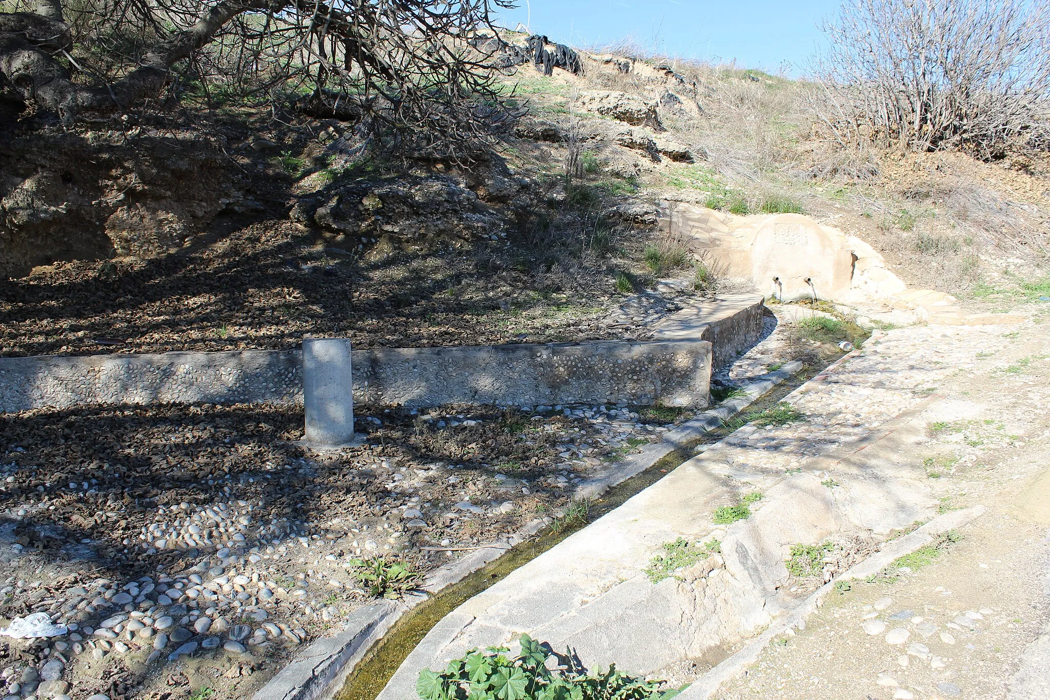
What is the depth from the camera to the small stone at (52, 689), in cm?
241.2
